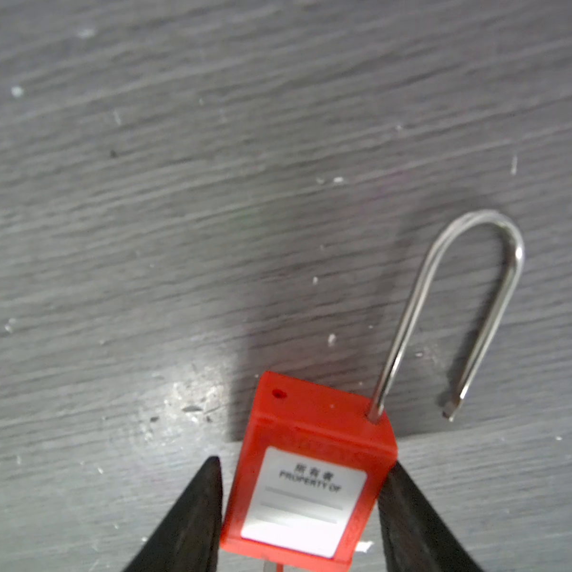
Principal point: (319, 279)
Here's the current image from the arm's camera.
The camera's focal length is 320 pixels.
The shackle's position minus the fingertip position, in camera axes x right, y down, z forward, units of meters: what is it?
(0.047, -0.068, -0.012)

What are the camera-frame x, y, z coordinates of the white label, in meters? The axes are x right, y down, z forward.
(0.000, 0.050, 0.084)

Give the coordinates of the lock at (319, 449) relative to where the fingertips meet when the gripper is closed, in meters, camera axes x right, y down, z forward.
(0.005, -0.013, -0.014)

